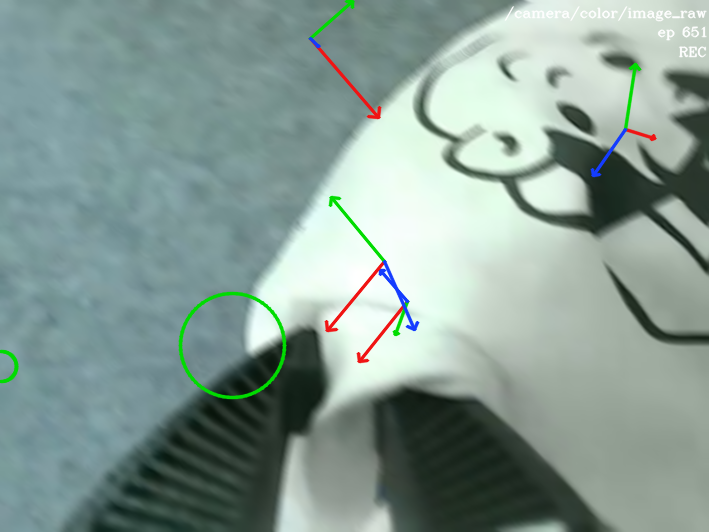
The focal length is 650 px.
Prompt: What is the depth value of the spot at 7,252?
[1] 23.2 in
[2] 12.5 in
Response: [2]

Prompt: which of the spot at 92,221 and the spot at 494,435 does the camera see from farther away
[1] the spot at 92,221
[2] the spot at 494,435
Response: [1]

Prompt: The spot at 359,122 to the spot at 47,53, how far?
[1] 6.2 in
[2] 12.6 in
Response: [1]

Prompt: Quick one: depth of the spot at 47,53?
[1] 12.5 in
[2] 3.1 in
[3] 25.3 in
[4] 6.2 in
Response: [1]

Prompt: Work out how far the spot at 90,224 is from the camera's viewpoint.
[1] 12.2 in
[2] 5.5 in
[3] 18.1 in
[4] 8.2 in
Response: [1]

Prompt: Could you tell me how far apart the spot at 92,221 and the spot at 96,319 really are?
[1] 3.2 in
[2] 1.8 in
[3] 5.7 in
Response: [2]

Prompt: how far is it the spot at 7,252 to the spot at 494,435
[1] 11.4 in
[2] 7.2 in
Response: [1]

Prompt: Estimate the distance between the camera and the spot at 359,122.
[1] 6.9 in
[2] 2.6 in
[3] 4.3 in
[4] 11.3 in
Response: [4]

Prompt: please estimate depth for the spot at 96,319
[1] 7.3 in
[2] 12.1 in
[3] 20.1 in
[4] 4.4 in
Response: [2]

